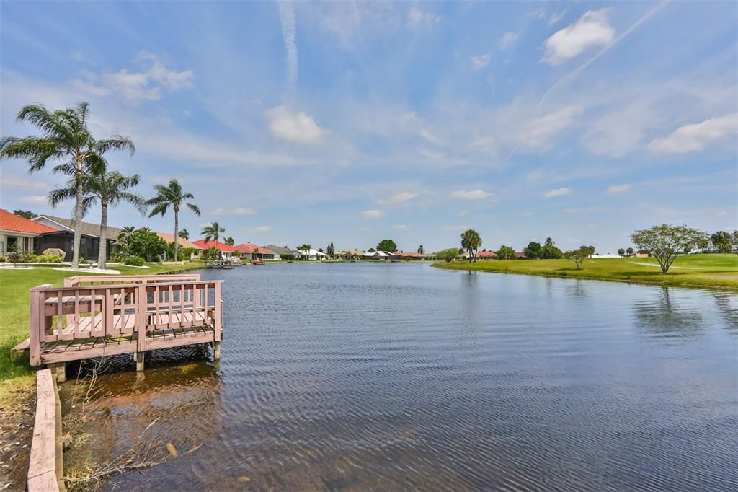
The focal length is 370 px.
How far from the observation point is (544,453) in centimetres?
682

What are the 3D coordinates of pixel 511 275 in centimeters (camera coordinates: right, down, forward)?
(2641, 542, 6812)

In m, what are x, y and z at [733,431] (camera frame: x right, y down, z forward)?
(7.72, 3.92, 7.79)

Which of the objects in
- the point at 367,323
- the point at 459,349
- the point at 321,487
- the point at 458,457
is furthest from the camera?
the point at 367,323

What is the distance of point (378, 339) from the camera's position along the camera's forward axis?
613 inches

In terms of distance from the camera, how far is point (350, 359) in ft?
41.1

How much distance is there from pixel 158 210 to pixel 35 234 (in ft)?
109

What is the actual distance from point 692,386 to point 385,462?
9786 mm

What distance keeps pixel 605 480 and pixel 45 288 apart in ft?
41.3

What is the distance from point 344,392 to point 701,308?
28.4 metres

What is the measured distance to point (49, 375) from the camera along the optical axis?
8133mm

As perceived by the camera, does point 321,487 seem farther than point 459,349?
No

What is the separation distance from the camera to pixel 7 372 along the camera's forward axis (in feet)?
28.3

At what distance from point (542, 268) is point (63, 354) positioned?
79.1 m

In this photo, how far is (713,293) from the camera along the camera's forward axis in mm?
34406

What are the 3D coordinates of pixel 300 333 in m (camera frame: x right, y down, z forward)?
(-3.03, 3.89, 16.31)

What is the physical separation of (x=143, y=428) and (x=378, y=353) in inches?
309

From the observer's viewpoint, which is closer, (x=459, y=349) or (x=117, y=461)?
(x=117, y=461)

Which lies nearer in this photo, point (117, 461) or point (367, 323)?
point (117, 461)

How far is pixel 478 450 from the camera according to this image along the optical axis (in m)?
6.89

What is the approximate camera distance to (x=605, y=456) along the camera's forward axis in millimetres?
6789

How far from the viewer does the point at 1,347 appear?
10.2 meters

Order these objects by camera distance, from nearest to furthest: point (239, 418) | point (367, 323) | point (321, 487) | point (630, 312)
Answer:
point (321, 487) → point (239, 418) → point (367, 323) → point (630, 312)
